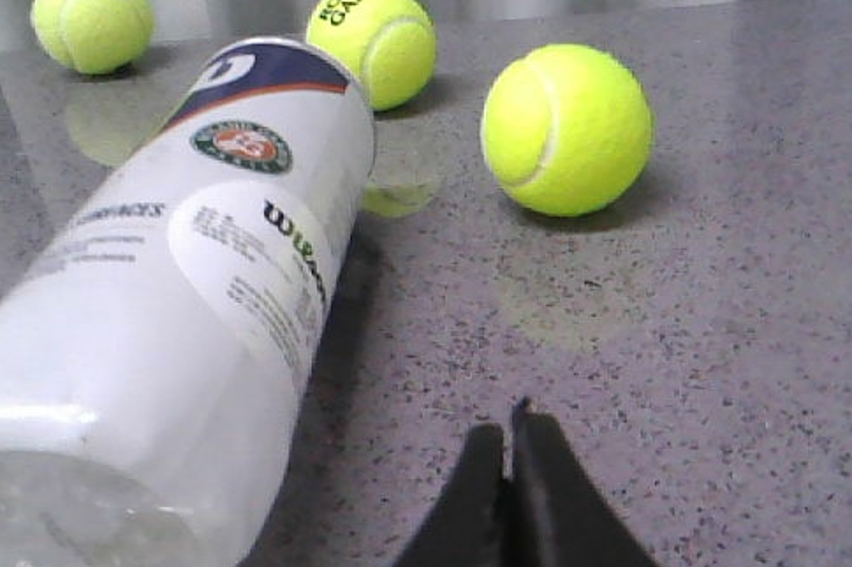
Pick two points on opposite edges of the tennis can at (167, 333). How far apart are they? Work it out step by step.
Real size ≈ 6.8 cm
Endpoints: (14, 289), (310, 374)
Apparent size = √((310 - 14)² + (374 - 289)²) = 308 px
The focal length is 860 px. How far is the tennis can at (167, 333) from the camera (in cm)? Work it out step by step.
Depth = focal length × real size / apparent size = 860 × 6.8 / 308 = 19.0 cm
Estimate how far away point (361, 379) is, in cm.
26.8
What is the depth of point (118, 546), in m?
0.172
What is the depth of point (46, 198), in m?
0.400
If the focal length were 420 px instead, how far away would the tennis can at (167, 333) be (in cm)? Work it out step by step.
Depth = focal length × real size / apparent size = 420 × 6.8 / 308 = 9.3 cm
